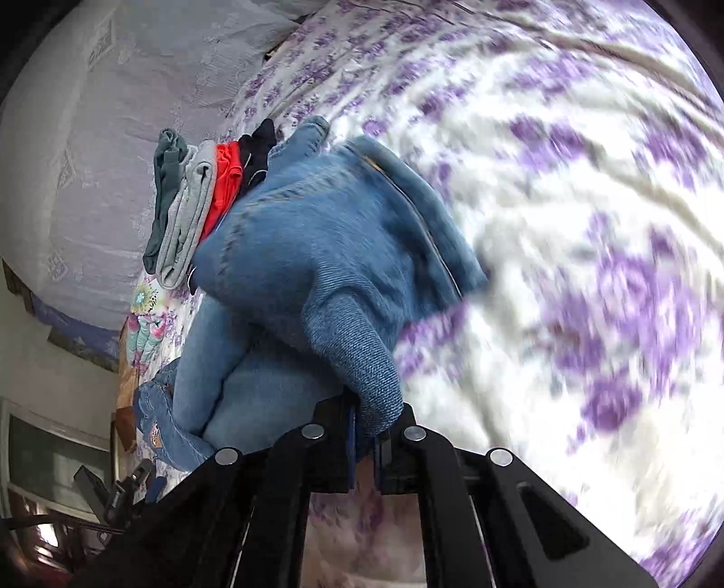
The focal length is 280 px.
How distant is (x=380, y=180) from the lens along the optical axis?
10.9 cm

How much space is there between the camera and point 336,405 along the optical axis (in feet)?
0.30

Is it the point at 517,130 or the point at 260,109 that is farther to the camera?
the point at 260,109

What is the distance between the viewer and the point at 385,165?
10.9 cm

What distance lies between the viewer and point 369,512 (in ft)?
0.34

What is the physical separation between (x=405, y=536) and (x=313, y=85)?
57.0cm

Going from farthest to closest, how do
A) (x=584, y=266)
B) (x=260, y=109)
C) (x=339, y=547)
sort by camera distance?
(x=260, y=109) > (x=339, y=547) > (x=584, y=266)

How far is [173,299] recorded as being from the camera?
0.54 meters

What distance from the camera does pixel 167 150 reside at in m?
0.28

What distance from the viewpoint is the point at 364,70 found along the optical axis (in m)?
0.29

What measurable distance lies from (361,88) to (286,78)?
0.863 ft

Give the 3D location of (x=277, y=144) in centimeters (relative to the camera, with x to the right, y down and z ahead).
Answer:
(-14.6, -27.6, 39.4)

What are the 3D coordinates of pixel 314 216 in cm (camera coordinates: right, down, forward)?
(-1.9, -3.4, 10.0)

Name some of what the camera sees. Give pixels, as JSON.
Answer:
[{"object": "lilac headboard", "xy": [91, 136]}]

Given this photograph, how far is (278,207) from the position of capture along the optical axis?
0.329 feet

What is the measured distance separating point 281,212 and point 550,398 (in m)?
0.12

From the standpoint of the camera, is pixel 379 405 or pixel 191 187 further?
pixel 191 187

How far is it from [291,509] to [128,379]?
1.07 m
